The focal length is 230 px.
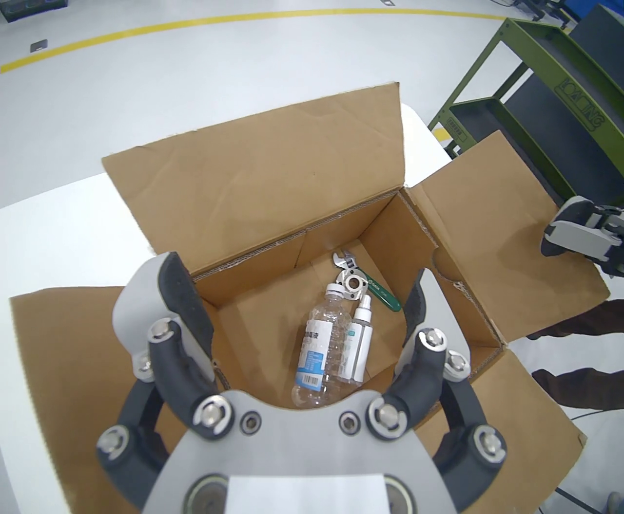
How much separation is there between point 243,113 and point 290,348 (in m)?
1.385

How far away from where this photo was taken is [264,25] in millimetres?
1607

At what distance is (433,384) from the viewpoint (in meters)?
0.070

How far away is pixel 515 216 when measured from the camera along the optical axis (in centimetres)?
26.7

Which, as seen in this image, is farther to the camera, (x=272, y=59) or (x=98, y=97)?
(x=272, y=59)

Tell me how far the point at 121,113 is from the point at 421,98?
193.1 centimetres

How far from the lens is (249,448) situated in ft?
0.177

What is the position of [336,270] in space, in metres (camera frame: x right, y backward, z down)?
(0.062, -0.426, 0.021)

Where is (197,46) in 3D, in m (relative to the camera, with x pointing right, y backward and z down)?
(-0.688, -1.420, -1.387)

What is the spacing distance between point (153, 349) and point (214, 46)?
6.729ft

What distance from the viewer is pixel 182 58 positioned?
136.5 cm

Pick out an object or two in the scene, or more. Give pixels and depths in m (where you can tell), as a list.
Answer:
- wrench [378,290]: 0.415 m
- box [253,160]: 0.221 m
- clear bottle [319,347]

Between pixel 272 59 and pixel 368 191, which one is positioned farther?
pixel 272 59

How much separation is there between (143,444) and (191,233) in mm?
185

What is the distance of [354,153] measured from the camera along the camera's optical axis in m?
0.264

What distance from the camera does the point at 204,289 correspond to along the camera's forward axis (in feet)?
0.909

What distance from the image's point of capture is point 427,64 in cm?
180.5

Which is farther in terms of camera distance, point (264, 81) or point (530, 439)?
point (264, 81)
